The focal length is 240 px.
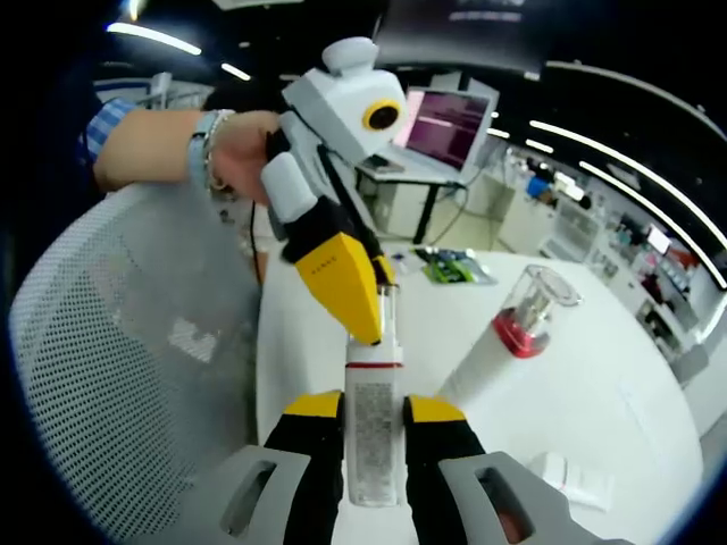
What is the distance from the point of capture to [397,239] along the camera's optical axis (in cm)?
216.8

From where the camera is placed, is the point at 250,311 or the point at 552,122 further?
the point at 552,122

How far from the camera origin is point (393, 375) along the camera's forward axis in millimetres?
105

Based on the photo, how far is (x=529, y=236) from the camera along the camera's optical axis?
7.483ft

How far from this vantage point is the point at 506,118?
3.315 metres

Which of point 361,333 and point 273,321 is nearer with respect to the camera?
point 361,333

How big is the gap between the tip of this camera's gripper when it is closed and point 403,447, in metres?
0.042

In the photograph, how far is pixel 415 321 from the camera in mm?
313

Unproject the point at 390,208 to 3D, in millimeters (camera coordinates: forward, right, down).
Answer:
(1996, 105, -646)

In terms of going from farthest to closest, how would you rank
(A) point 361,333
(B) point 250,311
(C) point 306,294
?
(C) point 306,294, (B) point 250,311, (A) point 361,333

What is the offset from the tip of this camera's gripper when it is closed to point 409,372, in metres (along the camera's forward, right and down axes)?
(0.119, 0.023, 0.041)

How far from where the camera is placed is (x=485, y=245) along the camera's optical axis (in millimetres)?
2583

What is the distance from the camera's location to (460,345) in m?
0.293

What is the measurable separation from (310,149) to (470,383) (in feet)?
0.628

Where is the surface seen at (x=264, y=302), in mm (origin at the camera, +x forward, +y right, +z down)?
(283, -145, 24)

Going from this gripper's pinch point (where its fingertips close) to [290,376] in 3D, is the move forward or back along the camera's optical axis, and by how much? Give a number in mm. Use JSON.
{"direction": "forward", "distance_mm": 86}

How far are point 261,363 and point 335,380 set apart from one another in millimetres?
78

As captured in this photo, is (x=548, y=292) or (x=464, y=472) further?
(x=548, y=292)

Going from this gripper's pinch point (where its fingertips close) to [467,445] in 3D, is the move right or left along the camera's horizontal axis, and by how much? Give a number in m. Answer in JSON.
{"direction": "right", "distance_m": 0.018}

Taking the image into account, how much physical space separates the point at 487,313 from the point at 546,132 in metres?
4.850

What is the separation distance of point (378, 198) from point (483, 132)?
1727 millimetres

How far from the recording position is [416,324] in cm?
30.9

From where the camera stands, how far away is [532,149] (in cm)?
333.2

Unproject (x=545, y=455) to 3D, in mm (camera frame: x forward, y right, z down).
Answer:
(147, 166, 170)

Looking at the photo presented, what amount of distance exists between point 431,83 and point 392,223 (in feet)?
10.916

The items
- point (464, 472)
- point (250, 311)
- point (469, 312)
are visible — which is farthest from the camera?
point (469, 312)

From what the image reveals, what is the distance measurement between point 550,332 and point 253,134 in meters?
0.226
